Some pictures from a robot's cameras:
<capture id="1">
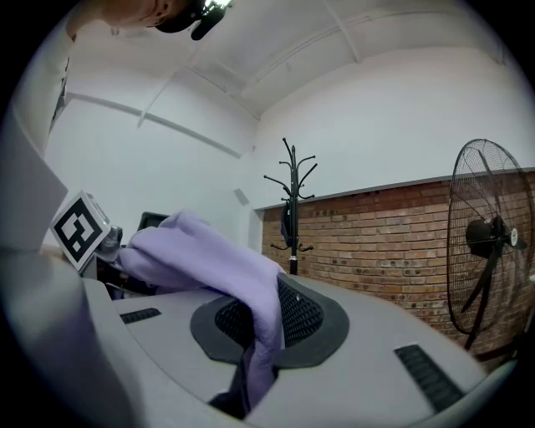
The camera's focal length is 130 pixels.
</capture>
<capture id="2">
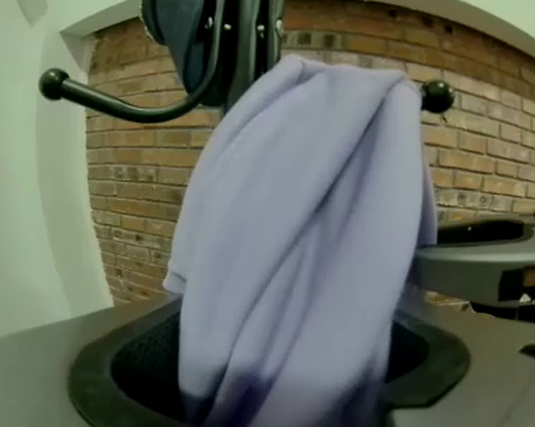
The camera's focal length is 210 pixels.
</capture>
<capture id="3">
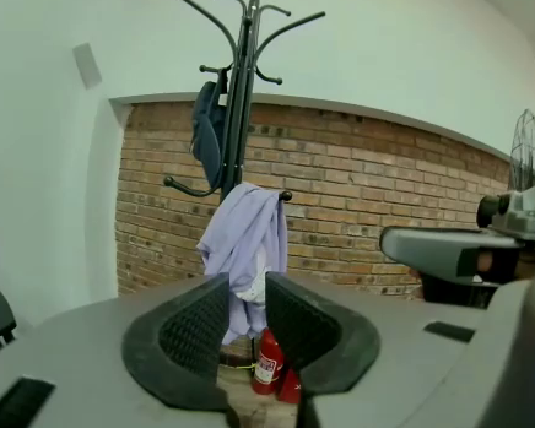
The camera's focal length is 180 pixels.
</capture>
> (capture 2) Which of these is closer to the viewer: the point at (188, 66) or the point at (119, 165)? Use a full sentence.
Of the point at (188, 66) and the point at (119, 165), the one in front from the camera's view is the point at (188, 66).
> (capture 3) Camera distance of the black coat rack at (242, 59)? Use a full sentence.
The black coat rack at (242, 59) sits 13.2 inches from the camera.
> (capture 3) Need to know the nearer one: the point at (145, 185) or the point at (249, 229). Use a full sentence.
When the point at (145, 185) and the point at (249, 229) are compared by distance to the camera, the closer is the point at (249, 229).
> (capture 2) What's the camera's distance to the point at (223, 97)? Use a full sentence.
The camera sees the point at (223, 97) at a depth of 5.6 inches.
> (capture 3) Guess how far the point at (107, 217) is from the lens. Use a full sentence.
The z-distance from the camera to the point at (107, 217) is 31.1 inches.
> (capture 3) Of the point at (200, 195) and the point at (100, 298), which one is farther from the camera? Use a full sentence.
Between the point at (200, 195) and the point at (100, 298), the one that lies farther from the camera is the point at (100, 298).
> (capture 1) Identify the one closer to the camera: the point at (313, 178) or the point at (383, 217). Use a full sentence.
Between the point at (313, 178) and the point at (383, 217), the one more in the foreground is the point at (383, 217).
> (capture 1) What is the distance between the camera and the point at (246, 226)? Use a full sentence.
The camera's distance to the point at (246, 226) comes out to 56.7 inches.
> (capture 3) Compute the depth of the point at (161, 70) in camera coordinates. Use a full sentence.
The distance between the lens and the point at (161, 70) is 23.2 inches.
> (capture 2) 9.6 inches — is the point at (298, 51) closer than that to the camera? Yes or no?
No
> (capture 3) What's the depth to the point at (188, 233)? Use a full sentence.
The point at (188, 233) has a depth from the camera of 33.2 inches.
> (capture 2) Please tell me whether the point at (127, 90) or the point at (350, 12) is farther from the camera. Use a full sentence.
Between the point at (127, 90) and the point at (350, 12), the more distant from the lens is the point at (127, 90).
